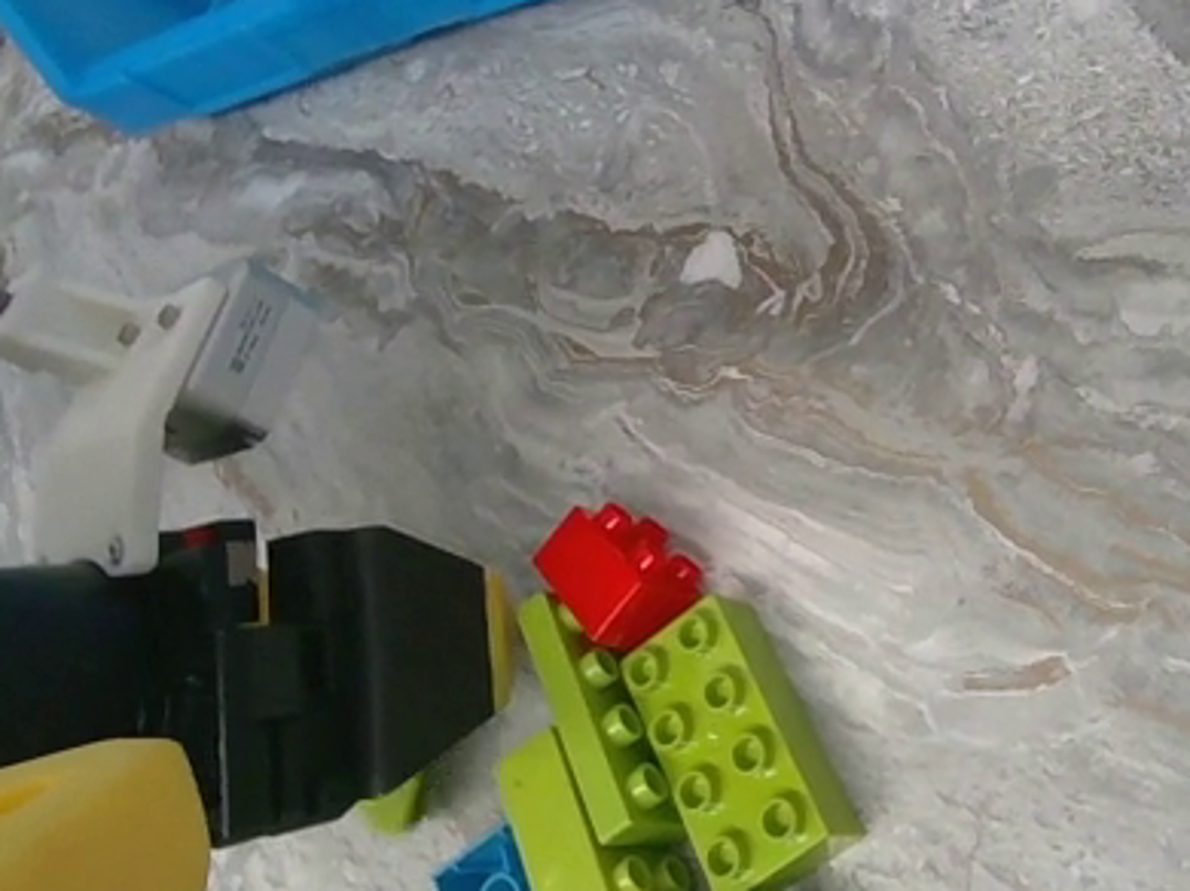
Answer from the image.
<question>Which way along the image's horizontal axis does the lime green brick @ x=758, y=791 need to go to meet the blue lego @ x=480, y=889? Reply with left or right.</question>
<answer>left</answer>
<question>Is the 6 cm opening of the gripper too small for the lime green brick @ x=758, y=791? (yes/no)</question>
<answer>no</answer>
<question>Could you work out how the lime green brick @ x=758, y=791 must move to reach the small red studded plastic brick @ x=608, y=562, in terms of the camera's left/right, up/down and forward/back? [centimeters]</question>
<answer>left 3.8, then up 4.6, then forward 3.0</answer>
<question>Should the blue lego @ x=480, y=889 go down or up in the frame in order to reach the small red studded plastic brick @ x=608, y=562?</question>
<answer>up</answer>
